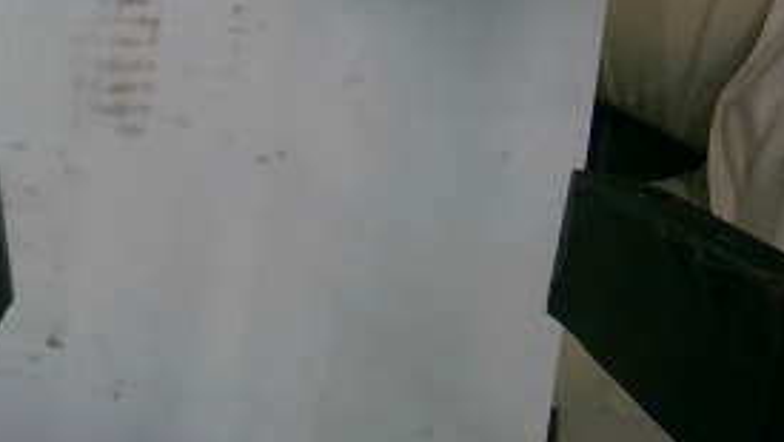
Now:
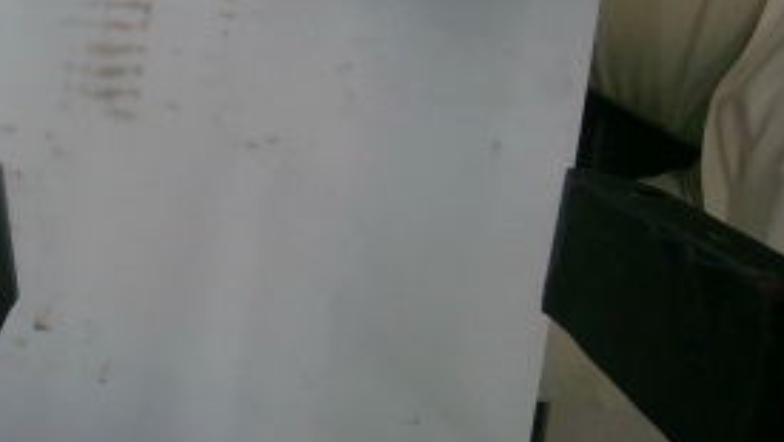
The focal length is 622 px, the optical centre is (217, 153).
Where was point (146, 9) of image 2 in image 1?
[155, 25]
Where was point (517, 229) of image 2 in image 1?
[527, 238]
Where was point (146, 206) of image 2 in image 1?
[157, 221]
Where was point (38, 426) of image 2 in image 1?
out of view
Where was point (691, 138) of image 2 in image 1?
[697, 142]
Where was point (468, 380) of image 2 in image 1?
[482, 390]
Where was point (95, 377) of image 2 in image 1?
[108, 393]
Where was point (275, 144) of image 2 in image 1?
[284, 157]
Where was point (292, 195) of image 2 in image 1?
[302, 208]
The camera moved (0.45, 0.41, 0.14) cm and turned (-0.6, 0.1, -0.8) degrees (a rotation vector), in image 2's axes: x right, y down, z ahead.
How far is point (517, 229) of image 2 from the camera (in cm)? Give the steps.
In image 1: (527, 238)
Lens distortion: small
Without the rotation = (527, 238) rotated by (0.6, -0.1, 0.8) degrees = (524, 236)
Parallax in x = 524 - 517 = 7 px, too small to triangulate
Depth by eye ~ 31.7 cm
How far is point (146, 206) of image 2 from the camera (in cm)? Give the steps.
In image 1: (157, 221)
Lens distortion: small
Without the rotation = (157, 221) rotated by (0.6, -0.1, 0.8) degrees = (155, 214)
Parallax in x = 155 - 146 = 9 px, too small to triangulate
Depth by eye ~ 32.1 cm
